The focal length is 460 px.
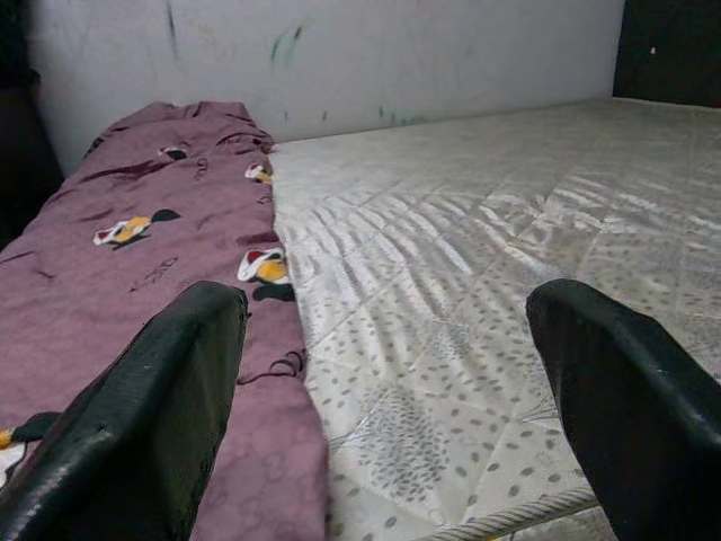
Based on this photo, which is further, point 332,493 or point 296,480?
point 332,493

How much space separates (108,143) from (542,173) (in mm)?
1039

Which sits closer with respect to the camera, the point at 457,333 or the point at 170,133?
the point at 457,333

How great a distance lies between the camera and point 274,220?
77.8 cm

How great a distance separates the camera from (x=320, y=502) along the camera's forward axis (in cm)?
24.1

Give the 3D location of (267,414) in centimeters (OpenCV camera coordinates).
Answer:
(-6.2, 9.8, 30.4)

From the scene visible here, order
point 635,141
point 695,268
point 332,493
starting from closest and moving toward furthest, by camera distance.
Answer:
1. point 332,493
2. point 695,268
3. point 635,141

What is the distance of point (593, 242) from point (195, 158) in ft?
2.898

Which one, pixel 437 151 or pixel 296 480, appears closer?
pixel 296 480

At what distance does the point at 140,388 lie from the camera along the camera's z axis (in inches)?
2.37

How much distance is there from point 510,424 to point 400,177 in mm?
675

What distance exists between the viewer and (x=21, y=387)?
1.300 ft

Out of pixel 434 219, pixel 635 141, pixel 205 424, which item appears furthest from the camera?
pixel 635 141

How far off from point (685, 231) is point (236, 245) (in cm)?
59.6

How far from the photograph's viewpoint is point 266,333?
426mm

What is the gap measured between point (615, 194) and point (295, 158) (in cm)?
75.9

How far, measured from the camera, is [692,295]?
0.460m

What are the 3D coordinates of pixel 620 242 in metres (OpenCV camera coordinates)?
(0.331, -0.030, 0.584)

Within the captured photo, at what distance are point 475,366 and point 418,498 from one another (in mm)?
137

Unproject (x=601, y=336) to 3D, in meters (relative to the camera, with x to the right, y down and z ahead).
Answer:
(0.040, 0.012, 0.076)

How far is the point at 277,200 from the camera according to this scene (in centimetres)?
88.8

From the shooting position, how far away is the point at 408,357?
0.414m

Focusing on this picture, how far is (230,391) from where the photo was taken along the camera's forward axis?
92mm
